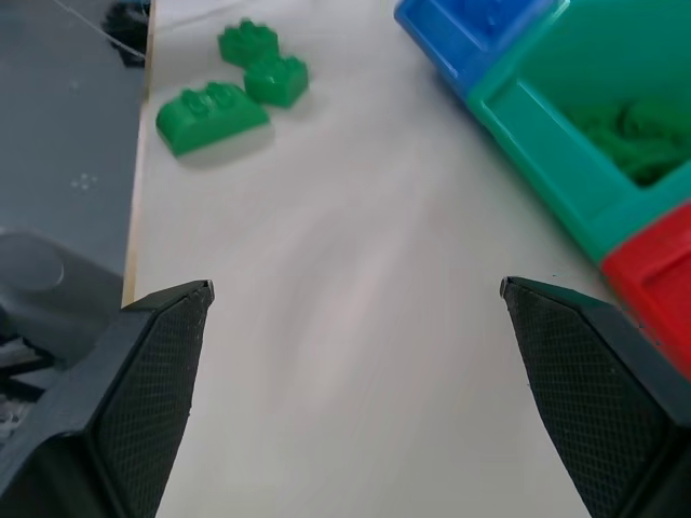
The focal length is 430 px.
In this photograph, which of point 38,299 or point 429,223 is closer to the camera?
point 429,223

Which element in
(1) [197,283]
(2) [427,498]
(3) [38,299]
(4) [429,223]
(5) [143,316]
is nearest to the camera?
(5) [143,316]

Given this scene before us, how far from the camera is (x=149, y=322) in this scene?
7.2cm

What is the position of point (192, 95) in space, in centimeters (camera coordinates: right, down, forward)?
(-8.6, -9.5, 24.8)

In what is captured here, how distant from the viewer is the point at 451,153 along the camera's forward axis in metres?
0.248

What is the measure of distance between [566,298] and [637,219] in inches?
4.51

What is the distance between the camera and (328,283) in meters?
0.195

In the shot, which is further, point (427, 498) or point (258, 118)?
point (258, 118)

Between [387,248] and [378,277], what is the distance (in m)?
0.018

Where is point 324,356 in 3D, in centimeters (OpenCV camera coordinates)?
(-0.6, 4.0, 17.2)

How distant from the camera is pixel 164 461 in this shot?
0.072 meters

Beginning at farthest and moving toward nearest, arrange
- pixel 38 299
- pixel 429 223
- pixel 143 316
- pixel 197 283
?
1. pixel 38 299
2. pixel 429 223
3. pixel 197 283
4. pixel 143 316

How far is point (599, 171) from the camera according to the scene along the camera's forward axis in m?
0.178

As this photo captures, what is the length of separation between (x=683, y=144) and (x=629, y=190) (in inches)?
4.41

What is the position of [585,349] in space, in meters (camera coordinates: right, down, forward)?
(0.041, 0.015, 0.071)

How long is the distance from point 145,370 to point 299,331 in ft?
0.377

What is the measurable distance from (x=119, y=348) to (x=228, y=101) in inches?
8.38

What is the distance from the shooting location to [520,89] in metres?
0.213

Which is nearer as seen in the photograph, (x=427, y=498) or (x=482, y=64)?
(x=427, y=498)

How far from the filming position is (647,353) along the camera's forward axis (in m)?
0.065

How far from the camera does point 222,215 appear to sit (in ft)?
0.730

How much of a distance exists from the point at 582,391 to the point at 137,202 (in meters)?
0.218

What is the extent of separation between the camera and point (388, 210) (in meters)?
0.222
